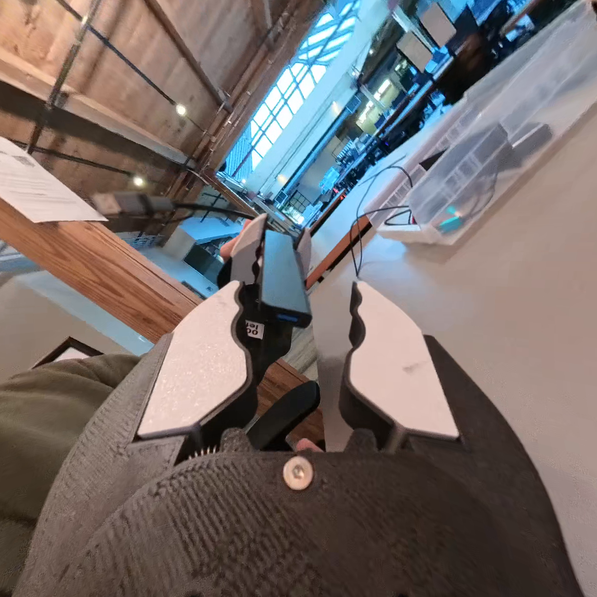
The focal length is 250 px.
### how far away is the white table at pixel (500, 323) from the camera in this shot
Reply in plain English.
Its depth is about 9 in.

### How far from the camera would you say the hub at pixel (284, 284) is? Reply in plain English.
Estimated at 5 in.

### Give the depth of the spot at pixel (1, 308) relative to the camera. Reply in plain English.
I'd estimate 109 in.

